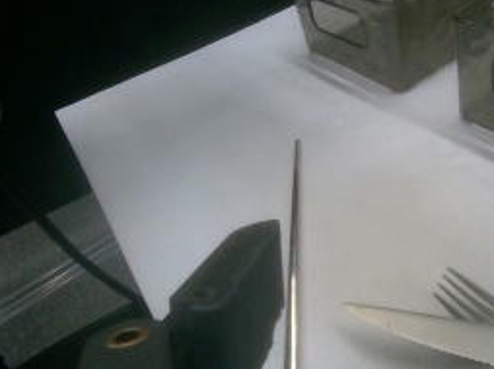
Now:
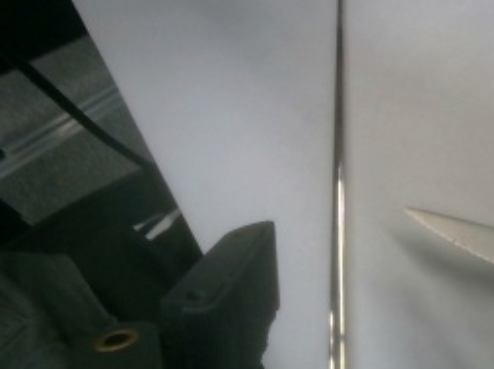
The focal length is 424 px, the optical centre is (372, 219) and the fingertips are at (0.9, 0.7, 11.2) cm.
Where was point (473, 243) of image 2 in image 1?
[397, 326]
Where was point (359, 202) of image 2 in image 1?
[310, 306]
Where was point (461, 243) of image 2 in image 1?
[387, 327]
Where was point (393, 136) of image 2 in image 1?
[337, 250]
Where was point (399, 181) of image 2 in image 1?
[342, 285]
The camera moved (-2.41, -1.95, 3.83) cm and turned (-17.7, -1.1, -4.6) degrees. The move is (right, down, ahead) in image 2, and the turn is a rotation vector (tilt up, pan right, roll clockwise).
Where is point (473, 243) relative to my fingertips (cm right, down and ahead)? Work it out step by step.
Same point in image 1: (397, 326)
Lens distortion: small
With the camera's turn undone = (397, 326) rotated by (17.7, 1.1, 4.6) degrees = (401, 195)
Shift in x = 401 - 473 = -72 px
Pixels from centre = 401 - 372 = 29 px
Depth = (focal length × move right - pixels from centre × move ahead) / shift = (424 × (-2.41) - 29 × 3.83) / (-72) = (-1021.84 - 111.07) / (-72) = -1132.91 / (-72) = 15.7 cm
Right of the camera = (x - centre x) × depth / focal length = (473 - 372) × 15.7 / 424 = 3.7 cm
Down from the camera = (y - centre y) × depth / focal length = (243 - 219) × 15.7 / 424 = 0.9 cm
From the fingertips = (right, down, depth) - fingertips = (3.7, 0.9, 15.7) - (0.9, 0.7, 11.2) = (2.8, 0.2, 4.5) cm
Would the fingertips close on that exact spot? no
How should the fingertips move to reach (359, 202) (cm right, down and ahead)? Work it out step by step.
Same point in image 1: (310, 306)
Lens distortion: small
With the camera's turn undone = (310, 306) rotated by (17.7, 1.1, 4.6) degrees = (318, 169)
Shift in x = 318 - 359 = -41 px
Pixels from centre = 318 - 372 = -54 px
Depth = (focal length × move right - pixels from centre × move ahead) / shift = (424 × (-2.41) - (-54) × 3.83) / (-41) = (-1021.84 - (-206.82)) / (-41) = -815.02 / (-41) = 19.9 cm
Right of the camera = (x - centre x) × depth / focal length = (359 - 372) × 19.9 / 424 = -0.6 cm
Down from the camera = (y - centre y) × depth / focal length = (202 - 219) × 19.9 / 424 = -0.8 cm
From the fingertips = (right, down, depth) - fingertips = (-0.6, -0.8, 19.9) - (0.9, 0.7, 11.2) = (-1.5, -1.5, 8.7) cm
Would the fingertips close on that exact spot? no
